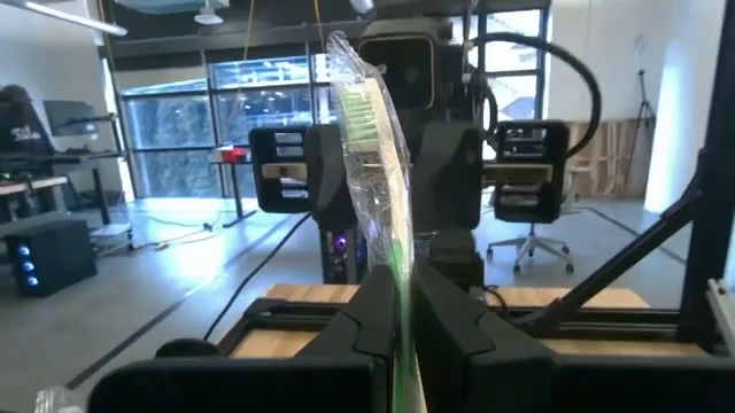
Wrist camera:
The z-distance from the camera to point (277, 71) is 4.66 m.
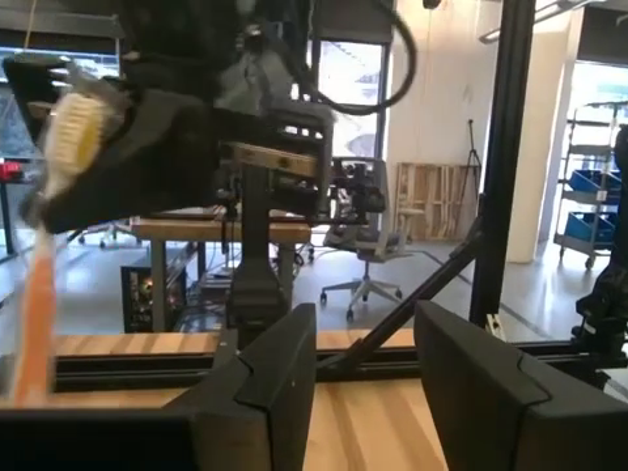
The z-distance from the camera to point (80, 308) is 2.95 m.
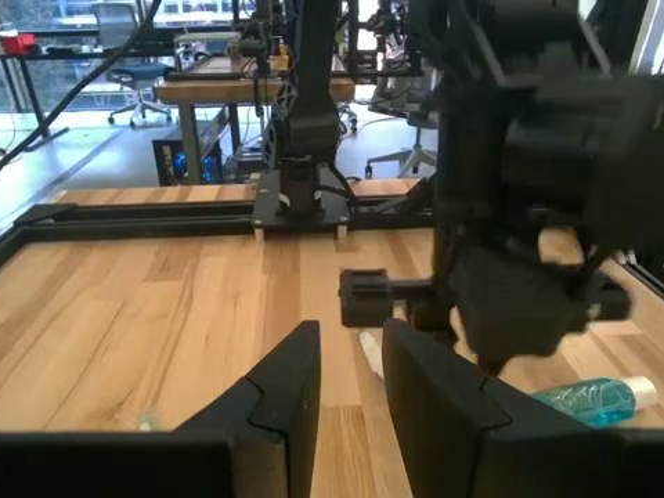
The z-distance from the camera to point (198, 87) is 1.67 m.
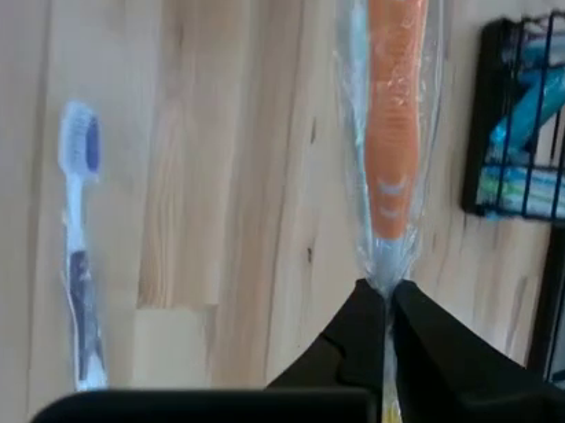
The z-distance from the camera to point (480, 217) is 0.37 m.
